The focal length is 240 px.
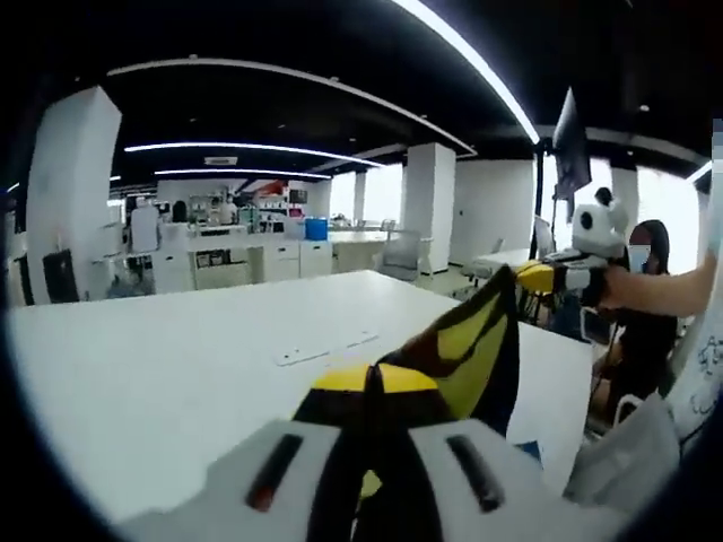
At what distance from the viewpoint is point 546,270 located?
220 mm

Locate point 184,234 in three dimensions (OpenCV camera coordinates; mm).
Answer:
(-1730, -293, 1695)

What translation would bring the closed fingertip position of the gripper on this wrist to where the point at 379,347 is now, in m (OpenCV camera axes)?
(0.022, 0.159, 0.465)

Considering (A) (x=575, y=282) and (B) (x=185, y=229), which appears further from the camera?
(B) (x=185, y=229)

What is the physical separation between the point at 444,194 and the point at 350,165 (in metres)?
2.61

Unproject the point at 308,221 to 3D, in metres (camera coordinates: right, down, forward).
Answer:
(-0.721, -0.510, 2.660)

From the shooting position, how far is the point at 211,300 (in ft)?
2.48

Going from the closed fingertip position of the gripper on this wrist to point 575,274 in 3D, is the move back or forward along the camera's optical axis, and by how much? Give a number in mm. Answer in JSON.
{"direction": "forward", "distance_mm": 79}

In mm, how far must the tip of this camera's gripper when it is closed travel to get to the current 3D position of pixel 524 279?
214

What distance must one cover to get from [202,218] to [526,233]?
730.1cm

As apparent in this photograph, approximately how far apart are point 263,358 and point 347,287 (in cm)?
60.4

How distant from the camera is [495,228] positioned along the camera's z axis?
14.927 ft

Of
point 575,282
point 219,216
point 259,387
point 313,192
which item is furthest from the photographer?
point 313,192

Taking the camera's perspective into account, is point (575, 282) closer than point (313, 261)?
Yes

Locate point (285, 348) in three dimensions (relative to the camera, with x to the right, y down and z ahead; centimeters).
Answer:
(-21.5, 20.6, 54.3)

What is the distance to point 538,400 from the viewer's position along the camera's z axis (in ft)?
1.15

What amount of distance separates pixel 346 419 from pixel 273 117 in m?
4.34

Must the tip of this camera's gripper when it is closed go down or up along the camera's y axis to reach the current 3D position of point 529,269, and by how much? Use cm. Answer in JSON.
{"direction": "up", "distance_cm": 4.6}

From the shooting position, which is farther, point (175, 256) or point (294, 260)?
point (294, 260)

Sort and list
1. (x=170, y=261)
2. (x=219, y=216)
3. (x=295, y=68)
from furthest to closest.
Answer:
(x=219, y=216) > (x=295, y=68) > (x=170, y=261)

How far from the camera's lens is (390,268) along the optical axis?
10.068 ft

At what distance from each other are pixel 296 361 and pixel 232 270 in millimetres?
4132

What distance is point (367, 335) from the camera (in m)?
0.65

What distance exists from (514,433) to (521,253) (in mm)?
3359

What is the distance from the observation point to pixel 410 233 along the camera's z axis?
3098mm

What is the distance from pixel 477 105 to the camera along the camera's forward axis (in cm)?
268.1

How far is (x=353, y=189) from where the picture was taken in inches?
223.42
